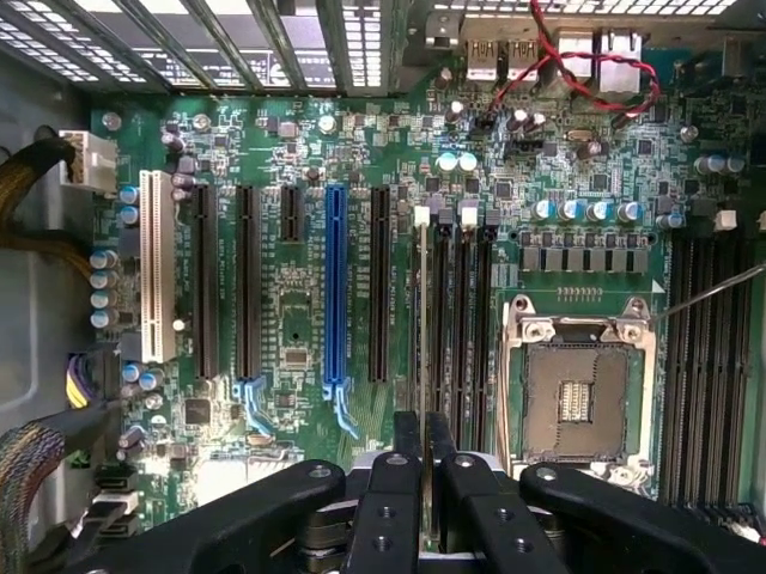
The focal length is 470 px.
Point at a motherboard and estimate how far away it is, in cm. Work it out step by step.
Position in the image: (320, 268)
Edges: (95, 307), (678, 271)
Span in the image = sqrt((678 - 95)^2 + (307 - 271)^2) = 584 px
Actual span: about 27.2 cm
Depth = focal length * actual span / span in the image = 470 * 27.2 / 584 = 21.9 cm
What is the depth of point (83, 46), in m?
0.17
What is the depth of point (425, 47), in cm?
19.9
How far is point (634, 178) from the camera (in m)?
0.22
